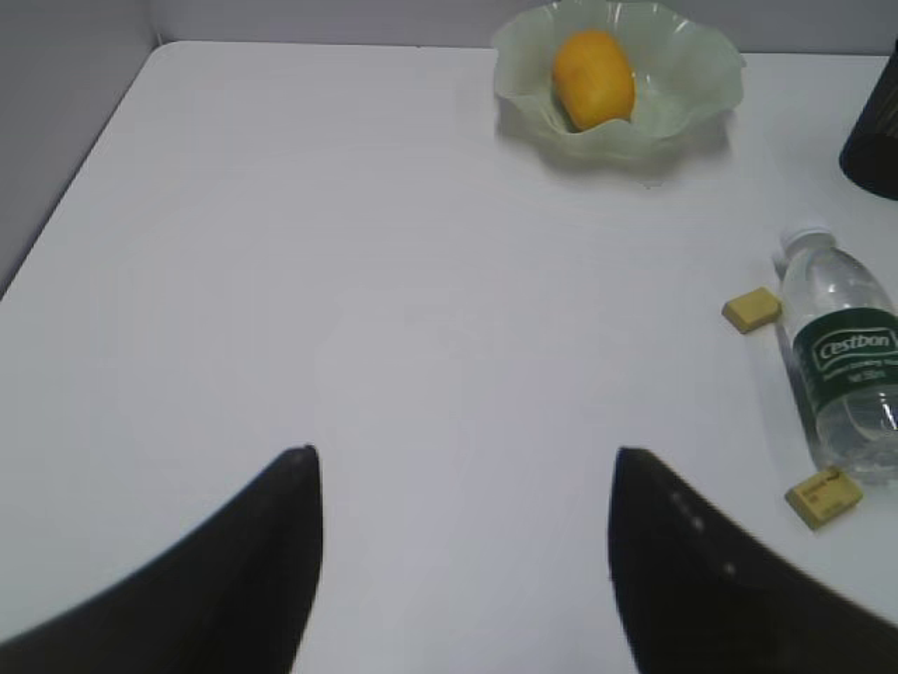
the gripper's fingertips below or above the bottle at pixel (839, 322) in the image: Below.
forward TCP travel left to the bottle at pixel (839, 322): 26 cm.
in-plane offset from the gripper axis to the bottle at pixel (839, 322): 21 cm to the right / 7 cm down.
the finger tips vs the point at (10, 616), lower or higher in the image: Higher.
